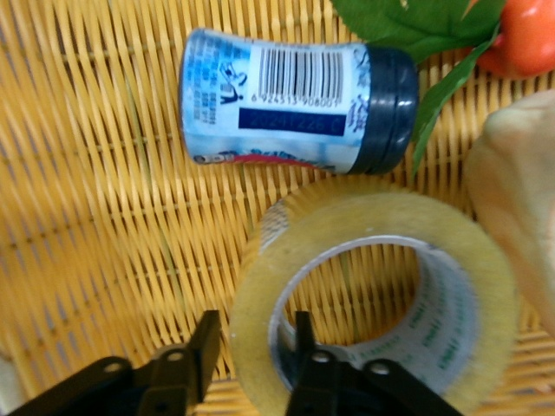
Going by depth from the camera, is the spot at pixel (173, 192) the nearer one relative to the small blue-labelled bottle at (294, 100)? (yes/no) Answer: No.
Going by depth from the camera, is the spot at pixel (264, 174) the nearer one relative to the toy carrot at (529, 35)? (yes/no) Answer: No.
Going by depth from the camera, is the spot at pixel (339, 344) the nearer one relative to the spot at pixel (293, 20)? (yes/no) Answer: No.
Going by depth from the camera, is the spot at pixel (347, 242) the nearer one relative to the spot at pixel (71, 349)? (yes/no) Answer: Yes.
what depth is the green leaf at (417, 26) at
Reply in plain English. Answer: The green leaf at (417, 26) lies at roughly 13.1 cm from the camera.
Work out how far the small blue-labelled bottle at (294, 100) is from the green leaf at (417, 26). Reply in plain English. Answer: As the crow flies, the small blue-labelled bottle at (294, 100) to the green leaf at (417, 26) is 6.7 cm.
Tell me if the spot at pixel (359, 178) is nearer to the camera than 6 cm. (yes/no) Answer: No.
